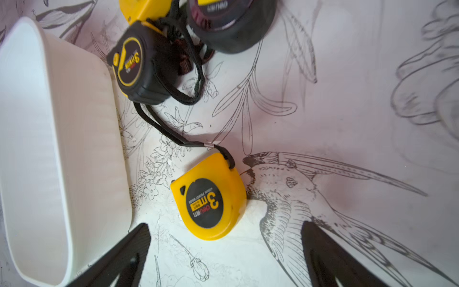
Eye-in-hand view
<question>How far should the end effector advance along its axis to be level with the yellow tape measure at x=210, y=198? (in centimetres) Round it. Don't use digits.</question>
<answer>three centimetres</answer>
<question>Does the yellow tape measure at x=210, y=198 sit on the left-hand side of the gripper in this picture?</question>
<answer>yes</answer>
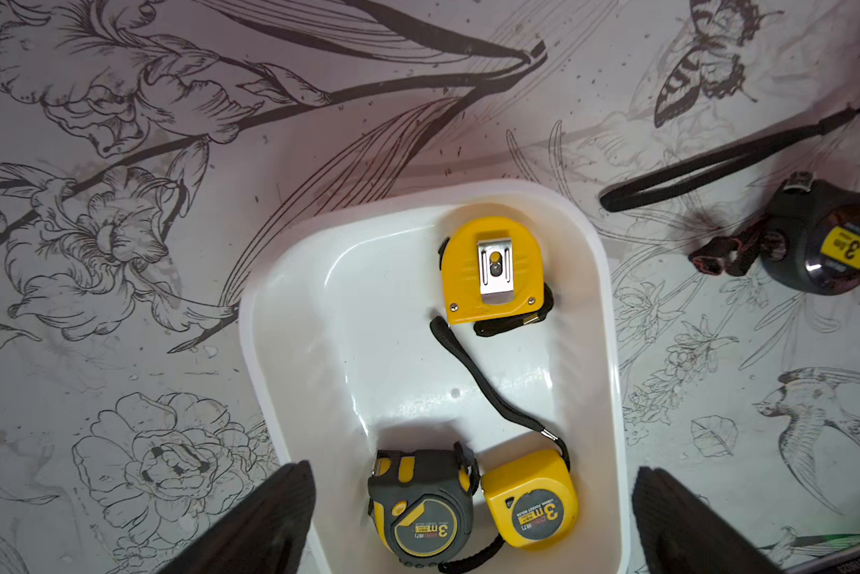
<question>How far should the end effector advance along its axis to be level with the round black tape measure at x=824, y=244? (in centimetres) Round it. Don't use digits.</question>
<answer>thirteen centimetres</answer>
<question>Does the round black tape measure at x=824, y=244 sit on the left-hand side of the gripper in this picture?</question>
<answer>no</answer>
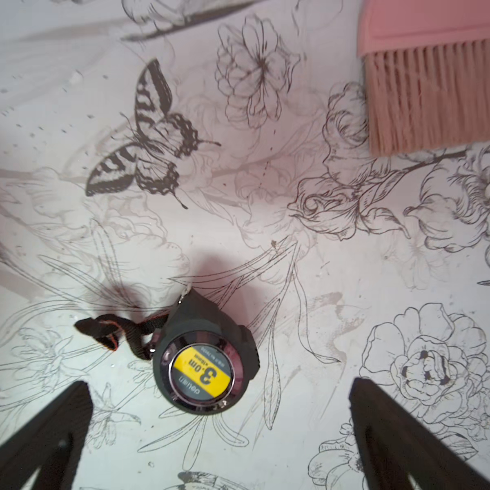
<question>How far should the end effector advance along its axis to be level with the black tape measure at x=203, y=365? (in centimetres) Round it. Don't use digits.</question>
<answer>five centimetres</answer>
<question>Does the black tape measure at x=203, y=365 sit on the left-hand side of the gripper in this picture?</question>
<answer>yes</answer>
